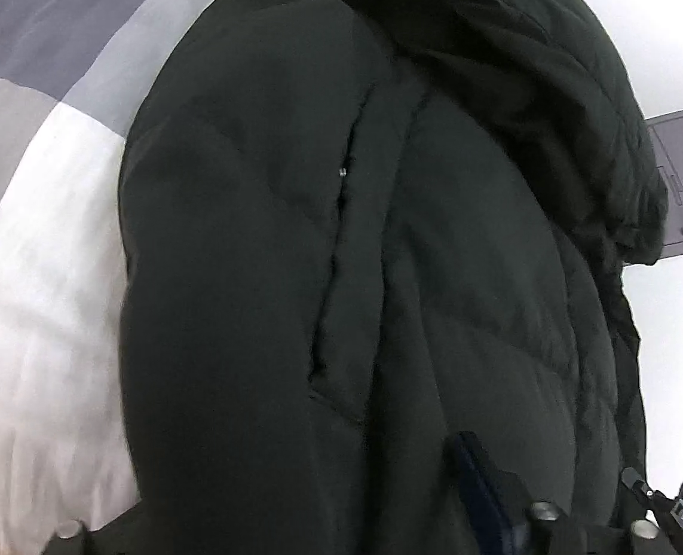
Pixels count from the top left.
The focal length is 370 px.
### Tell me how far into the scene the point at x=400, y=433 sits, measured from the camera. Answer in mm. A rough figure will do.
It's roughly 104 mm from the lens.

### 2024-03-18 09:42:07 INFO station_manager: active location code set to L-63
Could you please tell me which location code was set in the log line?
L-63

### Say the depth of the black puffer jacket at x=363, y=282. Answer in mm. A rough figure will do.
Roughly 122 mm.

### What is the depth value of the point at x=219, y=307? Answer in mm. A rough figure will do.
It's roughly 81 mm from the lens.

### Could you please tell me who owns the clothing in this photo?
I can't tell from the photo.

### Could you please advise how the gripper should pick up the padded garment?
Grasp a thick fold of the fabric gently and lift slowly, taking care not to snag the pocket opening.

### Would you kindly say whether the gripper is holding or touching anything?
It's unclear, but it's close to the dark jacket.

